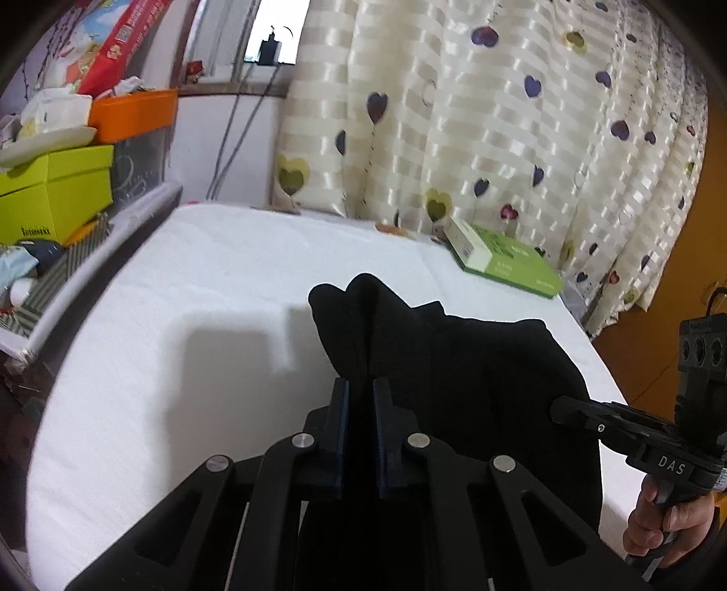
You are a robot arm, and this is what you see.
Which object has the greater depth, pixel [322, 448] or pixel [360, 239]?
pixel [360, 239]
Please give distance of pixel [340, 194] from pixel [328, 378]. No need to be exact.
14 inches
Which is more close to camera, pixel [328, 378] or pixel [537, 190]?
pixel [328, 378]
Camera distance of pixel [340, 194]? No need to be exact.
18 inches
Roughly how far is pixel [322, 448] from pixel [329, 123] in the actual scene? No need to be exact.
17 inches
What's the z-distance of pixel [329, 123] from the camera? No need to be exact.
14 inches
